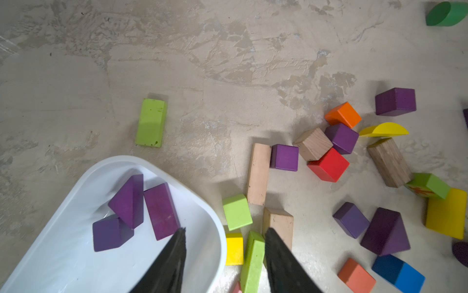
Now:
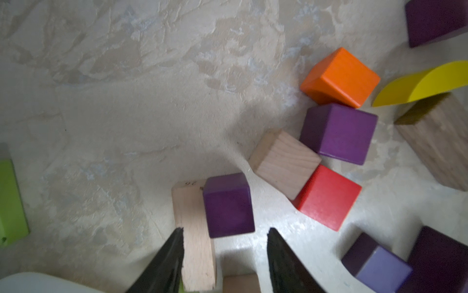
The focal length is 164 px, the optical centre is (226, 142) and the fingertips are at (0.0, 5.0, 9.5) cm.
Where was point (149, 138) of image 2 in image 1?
[244, 117]
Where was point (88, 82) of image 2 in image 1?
[222, 81]
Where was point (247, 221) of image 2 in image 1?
[294, 164]
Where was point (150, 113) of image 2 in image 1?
[248, 105]
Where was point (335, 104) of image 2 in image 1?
[341, 123]
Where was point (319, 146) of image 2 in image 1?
[332, 139]
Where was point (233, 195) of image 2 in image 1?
[290, 149]
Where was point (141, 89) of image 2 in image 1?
[247, 93]
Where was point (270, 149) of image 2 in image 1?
[311, 133]
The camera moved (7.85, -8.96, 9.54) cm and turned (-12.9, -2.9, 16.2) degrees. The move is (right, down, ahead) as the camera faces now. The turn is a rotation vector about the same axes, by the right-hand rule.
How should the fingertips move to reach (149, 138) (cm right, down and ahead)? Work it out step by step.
In image 1: (244, 117)
Lens distortion: small
With the camera's turn undone = (244, 117) rotated by (12.9, 2.9, -16.2) degrees = (240, 72)
Disparity in x = 240 - 149 = 91 px
Pixels from centre = 240 - 226 = 14 px
Depth = (focal length * move right - pixels from centre * move ahead) / disparity = (164 * 7.85 - 14 * 9.54) / 91 = (1287.4 - 133.56) / 91 = 1153.84 / 91 = 12.7 cm
Right of the camera = (x - centre x) * depth / focal length = (149 - 226) * 12.7 / 164 = -6.0 cm
Down from the camera = (y - centre y) * depth / focal length = (138 - 142) * 12.7 / 164 = -0.3 cm
From the fingertips = (right, down, depth) - fingertips = (-6.0, -0.3, 12.7) - (0.0, 5.0, 9.5) = (-6.0, -5.3, 3.2) cm
Between the fingers? no
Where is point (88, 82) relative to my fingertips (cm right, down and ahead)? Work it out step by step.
In image 1: (222, 81)
Lens distortion: small
With the camera's turn undone = (222, 81) rotated by (12.9, 2.9, -16.2) degrees = (206, 38)
Disparity in x = 206 - 88 = 118 px
Pixels from centre = 206 - 226 = -20 px
Depth = (focal length * move right - pixels from centre * move ahead) / disparity = (164 * 7.85 - (-20) * 9.54) / 118 = (1287.4 - (-190.8)) / 118 = 1478.2 / 118 = 12.5 cm
Right of the camera ≈ -10.5 cm
Down from the camera ≈ -4.2 cm
From the fingertips = (right, down, depth) - fingertips = (-10.5, -4.2, 12.5) - (0.0, 5.0, 9.5) = (-10.5, -9.2, 3.0) cm
Between the fingers? no
